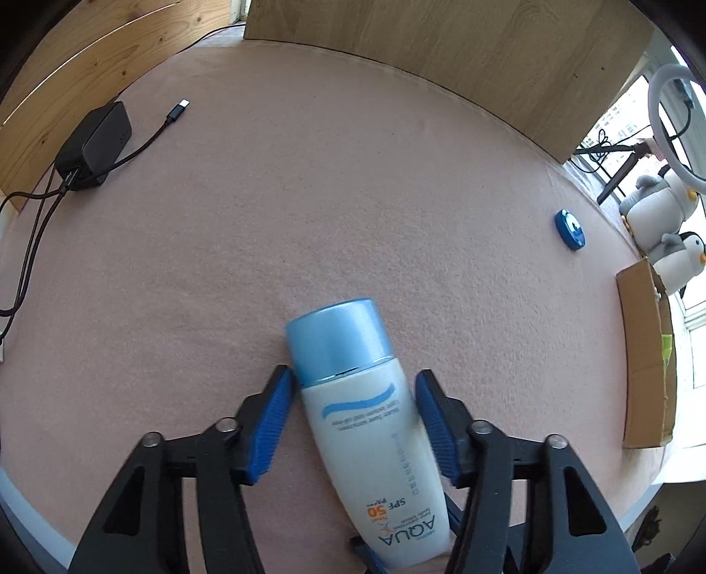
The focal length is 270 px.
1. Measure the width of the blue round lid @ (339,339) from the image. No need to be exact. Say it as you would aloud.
one inch
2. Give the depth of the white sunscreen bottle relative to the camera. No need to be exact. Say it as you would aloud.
four inches
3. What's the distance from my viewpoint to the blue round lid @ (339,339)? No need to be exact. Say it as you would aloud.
four inches
